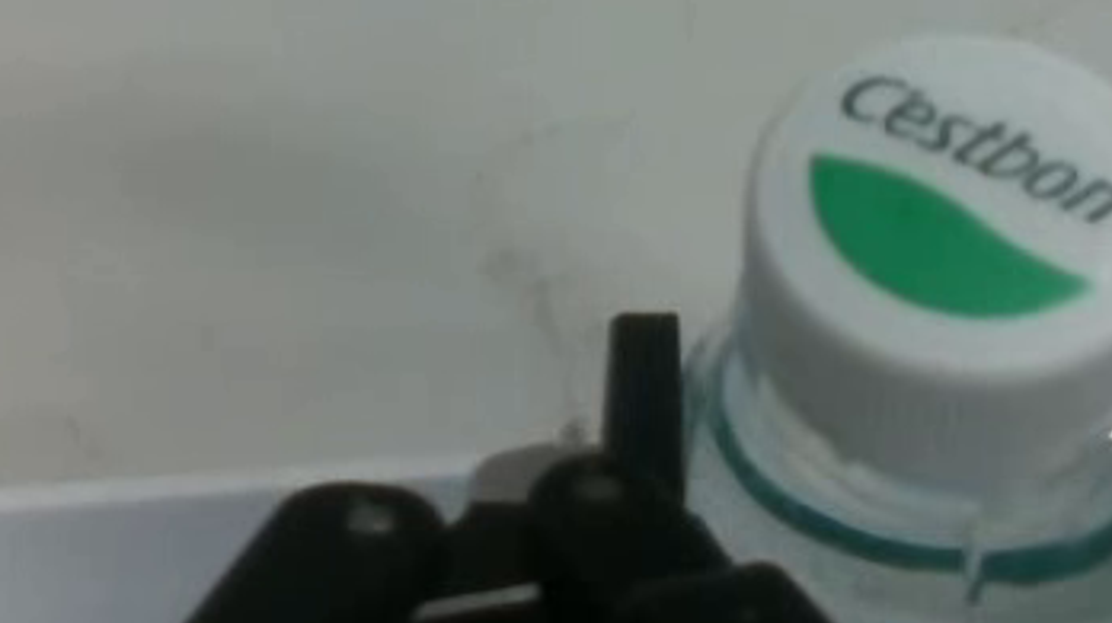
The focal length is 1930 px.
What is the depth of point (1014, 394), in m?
0.143
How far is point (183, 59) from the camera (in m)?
0.400
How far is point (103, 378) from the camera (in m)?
0.356
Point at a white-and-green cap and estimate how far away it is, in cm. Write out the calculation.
Location: (966, 206)
Edge pixels: (914, 478), (1002, 43)
Apparent size = √((1002 − 914)² + (478 − 43)²) = 444 px
Physical size ≈ 3.7 cm
Depth = focal length × physical size ÷ apparent size = 1930 × 3.7 ÷ 444 = 16.1 cm
